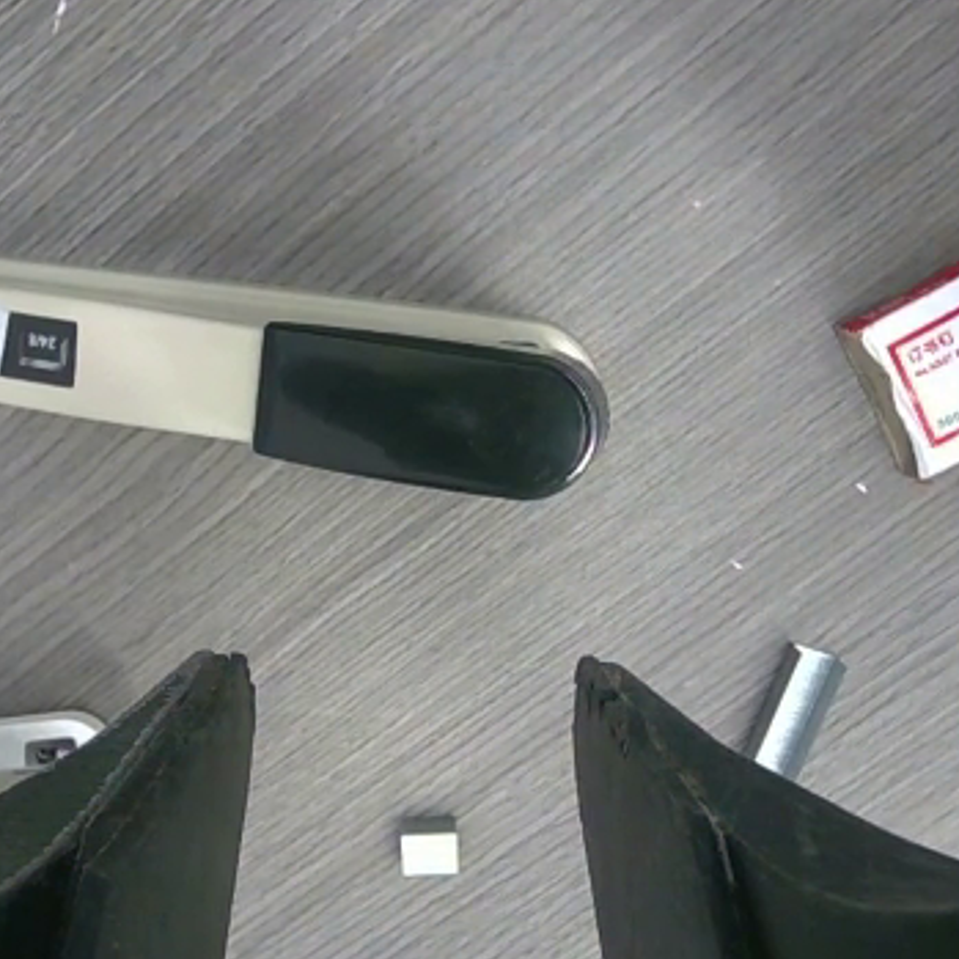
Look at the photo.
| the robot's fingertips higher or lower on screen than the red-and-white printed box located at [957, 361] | lower |
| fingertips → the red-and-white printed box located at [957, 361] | 6.4 in |
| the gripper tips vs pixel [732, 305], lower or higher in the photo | lower |
